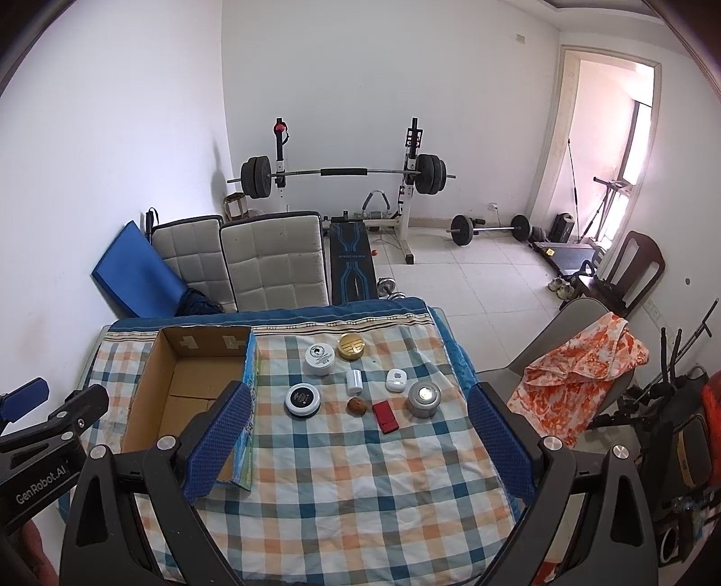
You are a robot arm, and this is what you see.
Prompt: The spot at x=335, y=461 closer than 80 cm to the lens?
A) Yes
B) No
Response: A) Yes

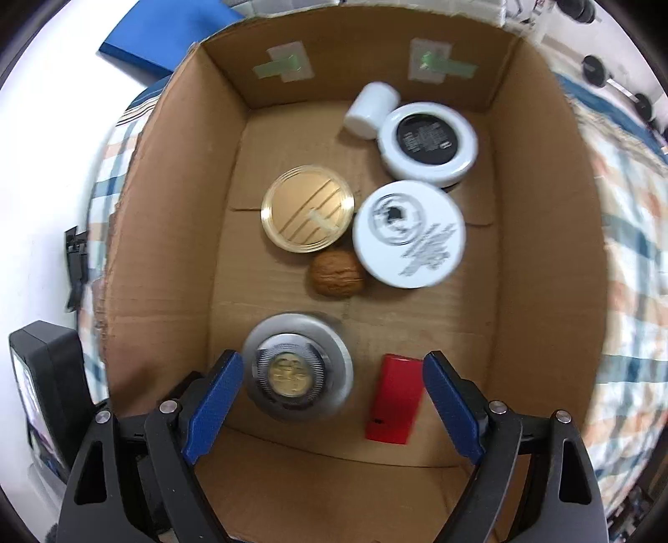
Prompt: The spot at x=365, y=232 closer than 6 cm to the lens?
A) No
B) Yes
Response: A) No

